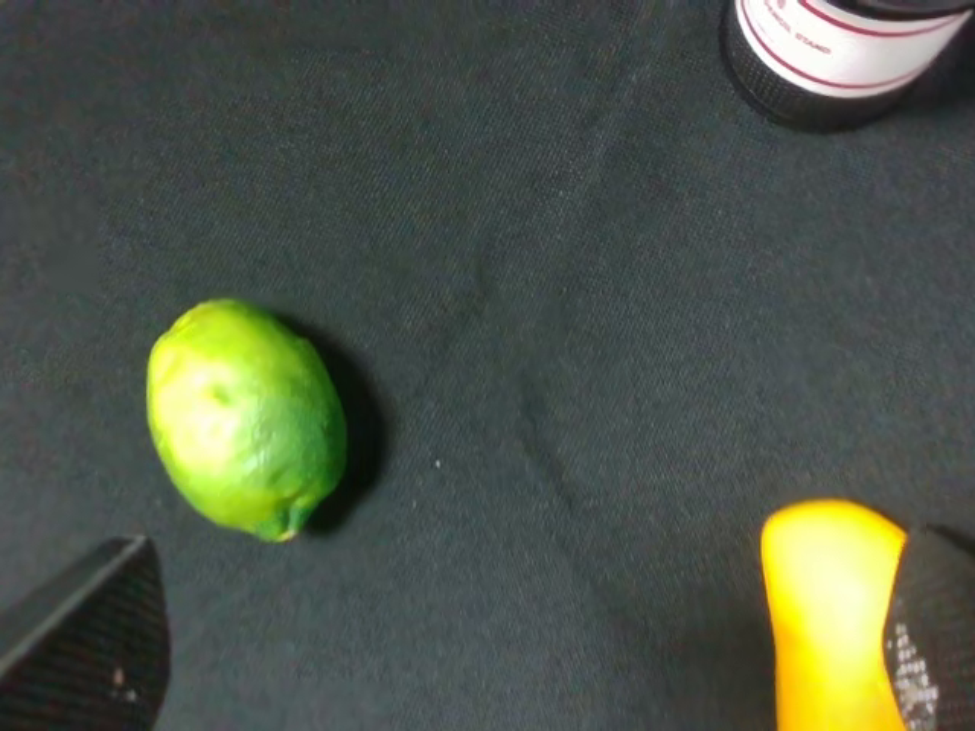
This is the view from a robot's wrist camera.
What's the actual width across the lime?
7.7 cm
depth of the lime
29.7 cm
